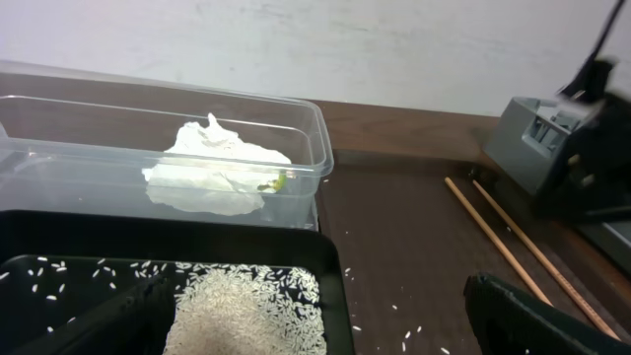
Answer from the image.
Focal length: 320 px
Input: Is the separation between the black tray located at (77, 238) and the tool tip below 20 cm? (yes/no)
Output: no
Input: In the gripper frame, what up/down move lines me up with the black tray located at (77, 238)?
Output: down 8.1 cm
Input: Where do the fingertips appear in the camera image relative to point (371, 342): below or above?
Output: above
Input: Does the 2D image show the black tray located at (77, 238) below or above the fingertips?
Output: above
